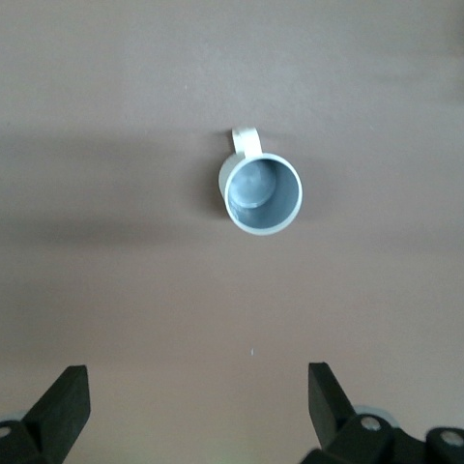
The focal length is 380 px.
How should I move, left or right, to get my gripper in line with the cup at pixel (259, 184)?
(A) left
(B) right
(B) right

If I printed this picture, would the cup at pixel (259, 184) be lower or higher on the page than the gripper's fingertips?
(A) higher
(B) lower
(A) higher

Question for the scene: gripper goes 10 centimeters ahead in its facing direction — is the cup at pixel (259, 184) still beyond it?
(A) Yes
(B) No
(A) Yes

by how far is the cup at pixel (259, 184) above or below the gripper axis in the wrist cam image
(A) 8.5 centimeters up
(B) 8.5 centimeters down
(A) 8.5 centimeters up

